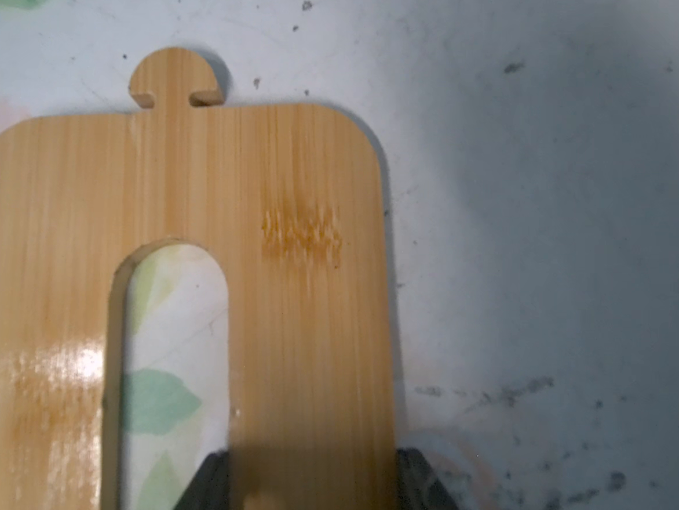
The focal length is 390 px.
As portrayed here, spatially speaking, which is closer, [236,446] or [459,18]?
[236,446]

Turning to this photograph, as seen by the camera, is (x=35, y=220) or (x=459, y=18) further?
(x=459, y=18)

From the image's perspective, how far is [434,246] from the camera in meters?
0.11

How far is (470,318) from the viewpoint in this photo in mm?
107

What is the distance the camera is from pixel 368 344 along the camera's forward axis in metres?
0.10

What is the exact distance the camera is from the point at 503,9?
0.12 metres

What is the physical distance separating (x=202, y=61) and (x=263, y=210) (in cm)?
4.4

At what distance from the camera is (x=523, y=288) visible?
0.11 metres

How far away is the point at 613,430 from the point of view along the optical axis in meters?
0.11

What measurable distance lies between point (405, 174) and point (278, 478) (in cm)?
7.9

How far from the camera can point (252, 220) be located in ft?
0.33

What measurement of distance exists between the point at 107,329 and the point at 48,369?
0.055ft

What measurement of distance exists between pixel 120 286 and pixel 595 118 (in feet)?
0.45

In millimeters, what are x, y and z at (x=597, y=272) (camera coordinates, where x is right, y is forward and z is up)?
(67, 111, -4)

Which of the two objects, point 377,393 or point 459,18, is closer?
point 377,393

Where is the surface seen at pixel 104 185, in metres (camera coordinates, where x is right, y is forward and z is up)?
(-0.063, 0.098, 0.017)

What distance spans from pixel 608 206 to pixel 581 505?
0.07 meters

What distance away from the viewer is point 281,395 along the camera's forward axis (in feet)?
0.31

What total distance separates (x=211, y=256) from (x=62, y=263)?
3.8 cm

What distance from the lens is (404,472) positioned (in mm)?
89

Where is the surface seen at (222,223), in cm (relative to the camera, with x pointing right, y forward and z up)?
(-3.1, 9.9, 0.8)
